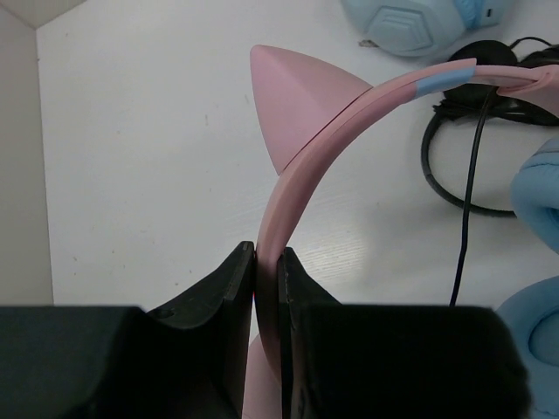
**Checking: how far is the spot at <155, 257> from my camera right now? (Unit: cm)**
46.7

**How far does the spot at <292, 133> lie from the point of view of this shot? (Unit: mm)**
129

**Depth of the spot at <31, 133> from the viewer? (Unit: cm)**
55.8

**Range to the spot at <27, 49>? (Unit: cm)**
60.4

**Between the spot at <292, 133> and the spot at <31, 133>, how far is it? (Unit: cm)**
60.5

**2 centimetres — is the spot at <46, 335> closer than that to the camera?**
No

